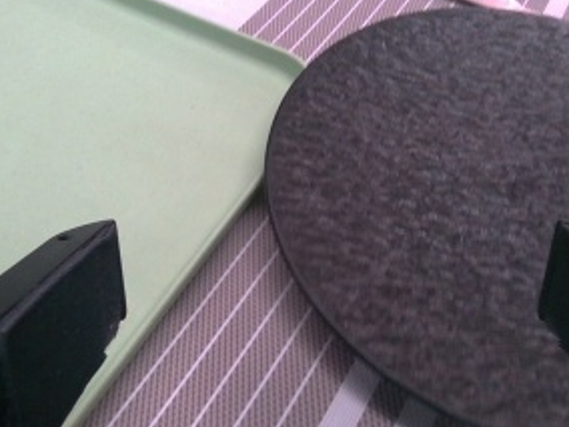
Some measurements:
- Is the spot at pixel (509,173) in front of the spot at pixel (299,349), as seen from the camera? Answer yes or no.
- No.
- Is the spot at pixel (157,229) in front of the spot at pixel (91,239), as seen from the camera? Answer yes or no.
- No.
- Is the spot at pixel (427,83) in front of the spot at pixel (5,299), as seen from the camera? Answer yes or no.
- No.
